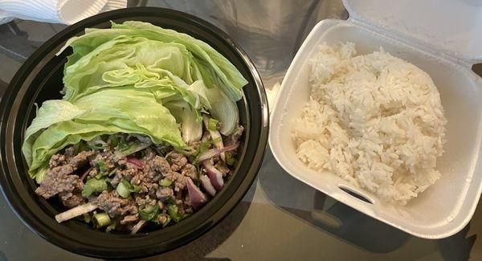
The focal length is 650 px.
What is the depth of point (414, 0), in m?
0.532
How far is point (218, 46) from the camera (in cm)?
49.8
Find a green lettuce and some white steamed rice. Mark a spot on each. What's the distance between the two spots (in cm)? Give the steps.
Green lettuce: pixel (135, 91), depth ≈ 47.2 cm
White steamed rice: pixel (371, 123), depth ≈ 50.9 cm
Offset in the image plane ≈ 18.0 cm
Depth offset = 50.9 - 47.2 = 3.7 cm
Straight-line distance = √(offset in the image plane² + depth offset²) = √(18.0² + 3.7²) = 18.4 cm
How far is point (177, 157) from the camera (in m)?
0.469
